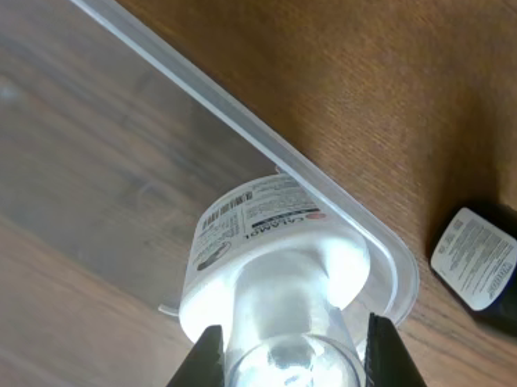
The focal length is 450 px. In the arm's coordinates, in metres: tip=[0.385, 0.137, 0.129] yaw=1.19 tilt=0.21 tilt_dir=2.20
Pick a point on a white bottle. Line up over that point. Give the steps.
White bottle: at (279, 261)
Where the gripper would land: (269, 351)
Gap right in the picture ≈ 0.004 m
Gap up in the picture ≈ 0.012 m
Picture right, in the arm's axes = (cos(yaw), sin(yaw)) = (cos(1.19), sin(1.19)) = (0.372, 0.928)
Picture up, in the arm's axes = (-sin(yaw), cos(yaw)) = (-0.928, 0.372)
Move = gap right · picture right + gap up · picture up = 0.004 · (0.372, 0.928) + 0.012 · (-0.928, 0.372) = (-0.010, 0.008) m
Goal = tip + move = (0.385, 0.137) + (-0.010, 0.008) = (0.375, 0.145) m
Length of the move = √((-0.010)² + 0.008²) = 0.013 m
Lined up already (within 0.02 m)? 0.013 < 0.02, so yes
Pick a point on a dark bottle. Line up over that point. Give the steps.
Dark bottle: at (503, 262)
Where the gripper would land: (269, 351)
Gap right in the picture ≈ 0.106 m
Gap up in the picture ≈ -0.020 m (as if seen from straight overhead; perspective puts the point's pixel above the landing spot)
Picture right, in the arm's axes = (cos(yaw), sin(yaw)) = (cos(1.19), sin(1.19)) = (0.372, 0.928)
Picture up, in the arm's axes = (-sin(yaw), cos(yaw)) = (-0.928, 0.372)
Move = gap right · picture right + gap up · picture up = 0.106 · (0.372, 0.928) + (-0.020) · (-0.928, 0.372) = (0.058, 0.091) m
Goal = tip + move = (0.385, 0.137) + (0.058, 0.091) = (0.443, 0.228) m
Length of the move = √(0.058² + 0.091²) = 0.108 m
Lined up already (within 0.02 m)? 0.108 ≥ 0.02, so no
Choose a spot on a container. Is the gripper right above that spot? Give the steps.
Container: at (42, 146)
Where the gripper would land: (269, 351)
Gap right in the picture ≈ -0.095 m
Gap up in the picture ≈ 0.022 m
Picture right, in the arm's axes = (cos(yaw), sin(yaw)) = (cos(1.19), sin(1.19)) = (0.372, 0.928)
Picture up, in the arm's axes = (-sin(yaw), cos(yaw)) = (-0.928, 0.372)
Move = gap right · picture right + gap up · picture up = -0.095 · (0.372, 0.928) + 0.022 · (-0.928, 0.372) = (-0.056, -0.080) m
Goal = tip + move = (0.385, 0.137) + (-0.056, -0.080) = (0.329, 0.057) m
Length of the move = √((-0.056)² + (-0.080)²) = 0.098 m
Lined up (within 0.02 m)? 0.098 ≥ 0.02, so no
